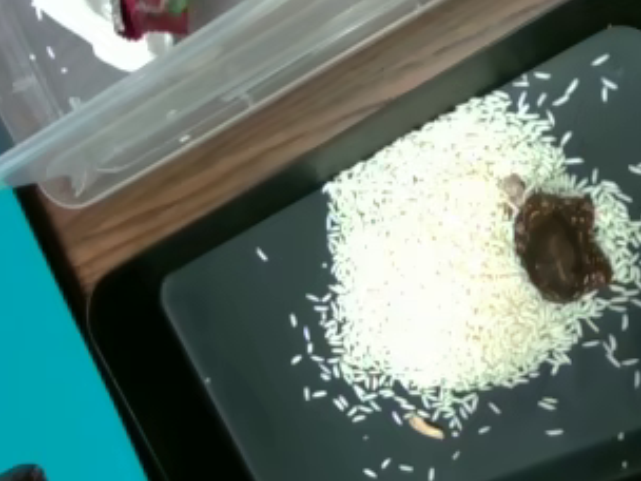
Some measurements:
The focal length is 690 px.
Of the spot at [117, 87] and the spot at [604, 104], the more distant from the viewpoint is the spot at [604, 104].
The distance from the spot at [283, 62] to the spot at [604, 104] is 130 mm.
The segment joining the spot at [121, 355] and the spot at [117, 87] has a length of 153 mm.
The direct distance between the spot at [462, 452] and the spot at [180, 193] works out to 176 mm.
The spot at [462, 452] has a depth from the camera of 296 mm.
